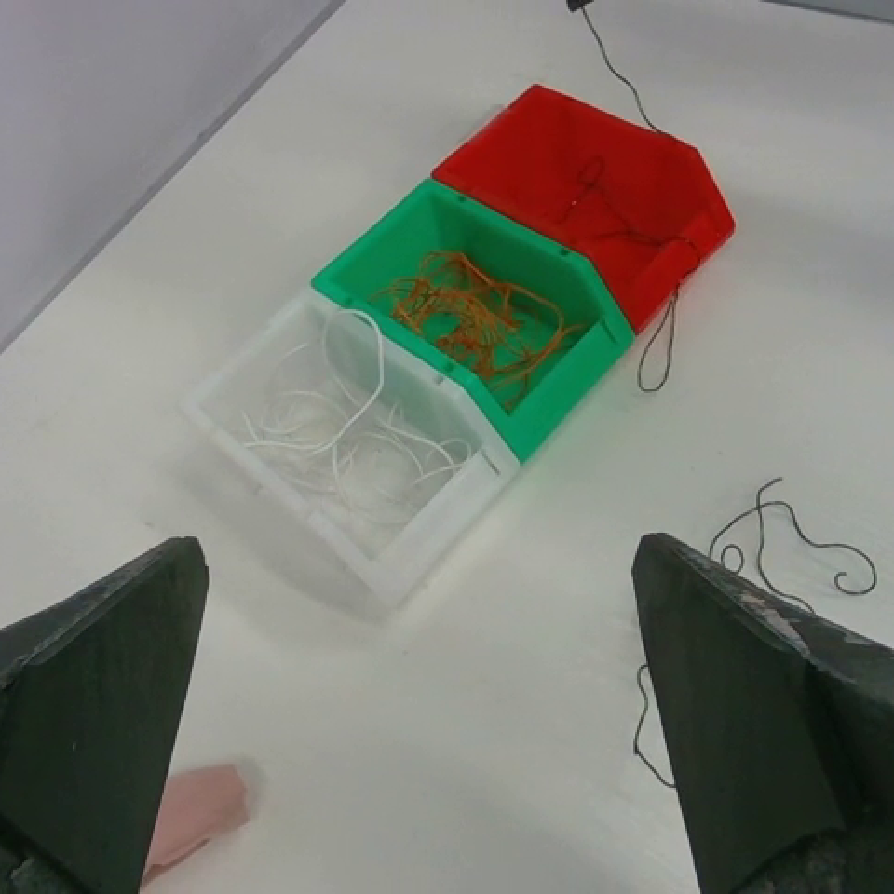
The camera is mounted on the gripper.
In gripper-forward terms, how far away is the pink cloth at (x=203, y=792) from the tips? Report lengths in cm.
That'd be 5.0cm.
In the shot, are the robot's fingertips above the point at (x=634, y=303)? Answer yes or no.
No.
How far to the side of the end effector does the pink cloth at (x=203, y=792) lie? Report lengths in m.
I'd say 0.117m to the left.
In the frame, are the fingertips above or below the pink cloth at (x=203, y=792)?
The fingertips appear above the pink cloth at (x=203, y=792) in the frame.
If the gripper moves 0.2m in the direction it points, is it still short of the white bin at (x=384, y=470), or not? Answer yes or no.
Yes
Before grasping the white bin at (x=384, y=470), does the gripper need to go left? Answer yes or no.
Yes
